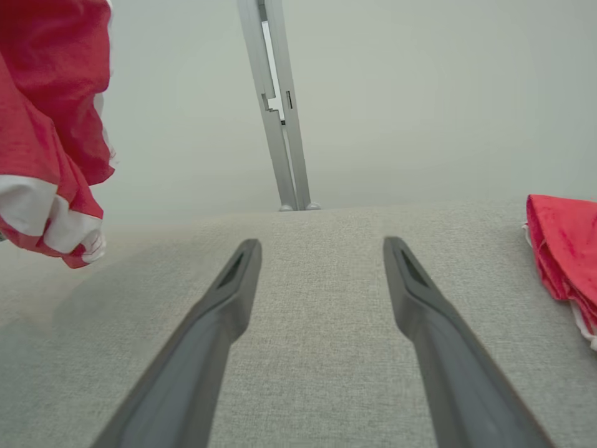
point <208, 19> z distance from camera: 608 millimeters
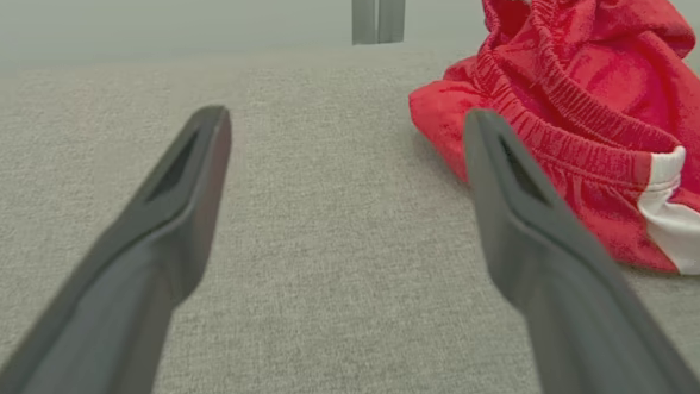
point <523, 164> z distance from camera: 95 millimeters
